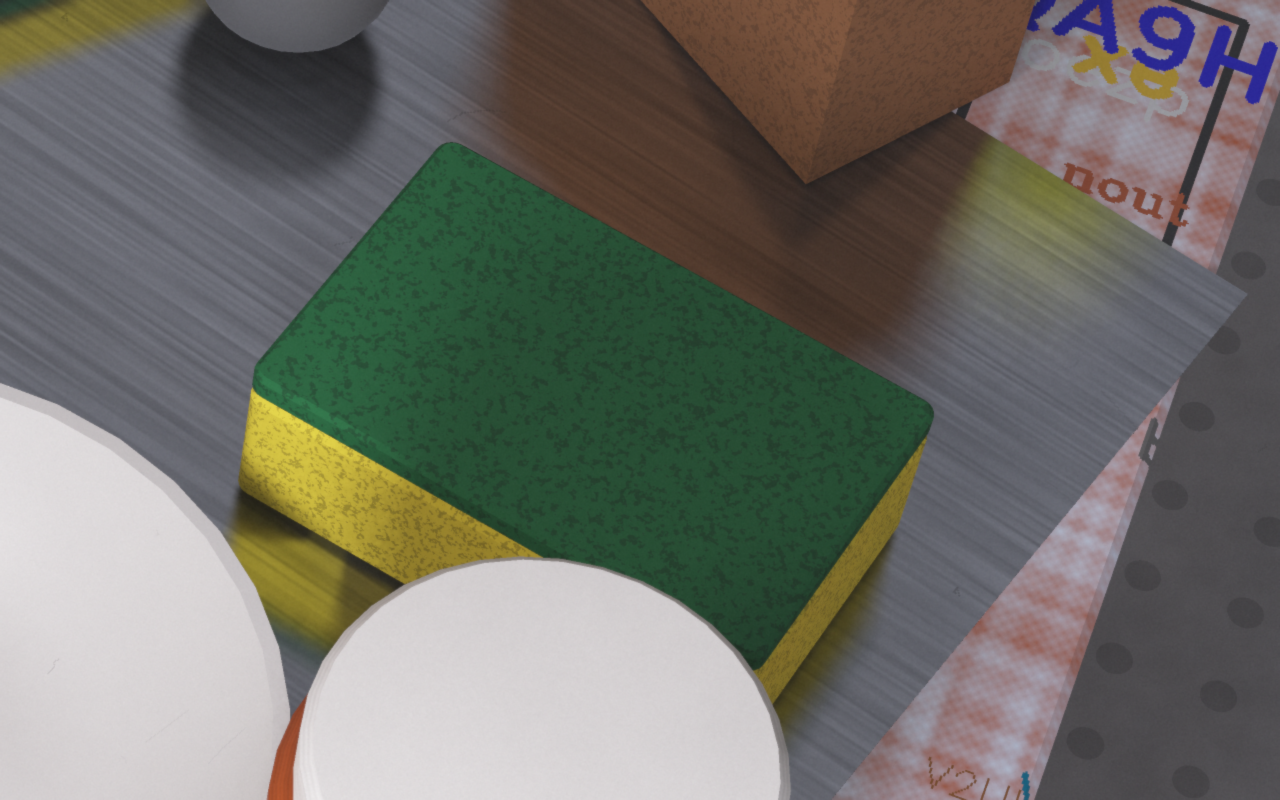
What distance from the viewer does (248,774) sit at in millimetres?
889

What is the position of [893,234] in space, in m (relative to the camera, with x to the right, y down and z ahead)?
(0.051, -0.033, 1.019)

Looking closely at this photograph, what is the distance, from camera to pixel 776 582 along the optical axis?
0.917 meters

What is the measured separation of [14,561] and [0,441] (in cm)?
2.2

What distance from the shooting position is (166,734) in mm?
907

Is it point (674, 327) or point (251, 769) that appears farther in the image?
point (674, 327)

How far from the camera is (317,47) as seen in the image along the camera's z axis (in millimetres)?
1009

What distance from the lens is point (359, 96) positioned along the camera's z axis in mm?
1020

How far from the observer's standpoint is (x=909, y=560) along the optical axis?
3.185 feet

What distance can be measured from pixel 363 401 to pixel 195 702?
0.212ft

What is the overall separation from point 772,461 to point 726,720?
133 millimetres

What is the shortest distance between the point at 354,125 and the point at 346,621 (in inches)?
4.72

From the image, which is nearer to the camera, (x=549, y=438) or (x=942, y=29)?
(x=549, y=438)

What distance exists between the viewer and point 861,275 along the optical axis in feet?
3.317

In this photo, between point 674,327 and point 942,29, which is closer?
point 674,327

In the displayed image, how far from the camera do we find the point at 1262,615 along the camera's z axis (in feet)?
6.529

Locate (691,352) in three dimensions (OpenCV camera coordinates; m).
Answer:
(0.010, -0.009, 0.945)
